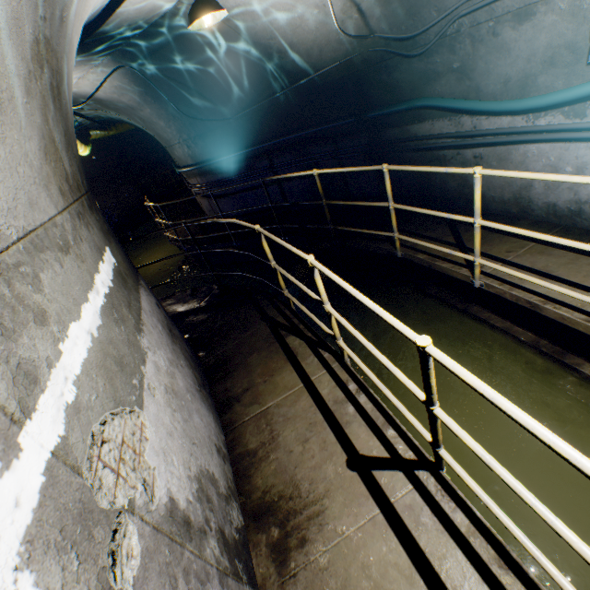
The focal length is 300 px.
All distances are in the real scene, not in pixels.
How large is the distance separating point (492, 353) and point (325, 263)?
11.2 feet

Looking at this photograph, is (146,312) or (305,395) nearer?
(146,312)

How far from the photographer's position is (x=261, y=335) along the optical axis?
152 inches

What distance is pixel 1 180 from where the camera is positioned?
3.67 feet

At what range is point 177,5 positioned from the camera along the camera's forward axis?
4145mm

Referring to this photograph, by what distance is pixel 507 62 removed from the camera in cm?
320

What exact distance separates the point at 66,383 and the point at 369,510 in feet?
6.41

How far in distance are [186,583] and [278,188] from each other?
7.05 m

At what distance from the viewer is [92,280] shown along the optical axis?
5.63 ft

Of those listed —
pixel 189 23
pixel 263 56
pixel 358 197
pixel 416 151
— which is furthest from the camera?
pixel 358 197

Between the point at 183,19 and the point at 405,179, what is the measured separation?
4.25 metres

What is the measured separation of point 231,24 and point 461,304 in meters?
5.44

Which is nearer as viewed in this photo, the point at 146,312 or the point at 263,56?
the point at 146,312

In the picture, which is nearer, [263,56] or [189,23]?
[189,23]

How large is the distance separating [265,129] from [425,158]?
3.43 metres

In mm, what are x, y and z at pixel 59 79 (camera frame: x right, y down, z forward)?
(-1651, -1509, 2068)

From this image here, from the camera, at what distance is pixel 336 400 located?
2719mm

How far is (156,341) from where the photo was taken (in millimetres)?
2371

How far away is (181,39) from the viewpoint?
15.9 ft

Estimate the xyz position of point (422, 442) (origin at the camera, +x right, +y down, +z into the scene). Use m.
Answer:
(1.35, 1.56, 3.12)

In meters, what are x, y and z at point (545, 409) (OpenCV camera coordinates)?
(2.53, 1.16, 2.98)

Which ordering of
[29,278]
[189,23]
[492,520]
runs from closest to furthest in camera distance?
[29,278]
[492,520]
[189,23]

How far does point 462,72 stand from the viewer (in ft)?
11.9
